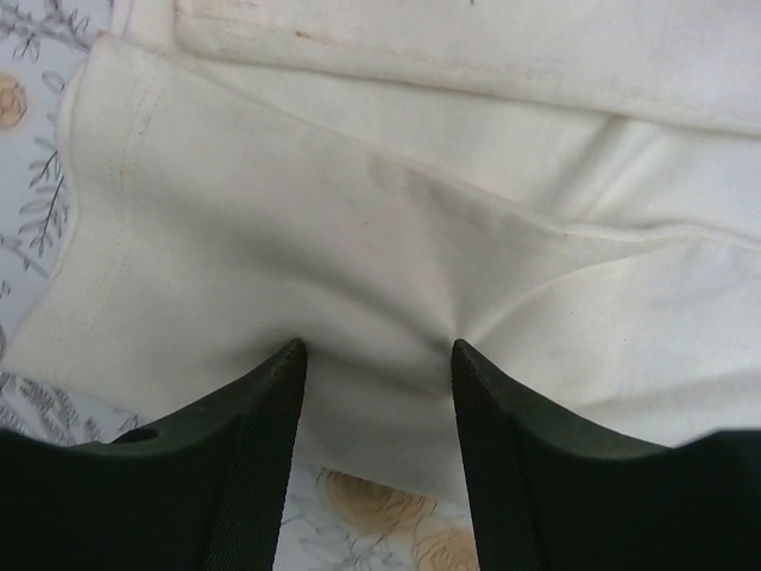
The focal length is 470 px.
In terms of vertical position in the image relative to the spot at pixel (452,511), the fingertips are further up.
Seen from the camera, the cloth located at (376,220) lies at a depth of 15 cm.
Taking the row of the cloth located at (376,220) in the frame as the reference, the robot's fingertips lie below it.
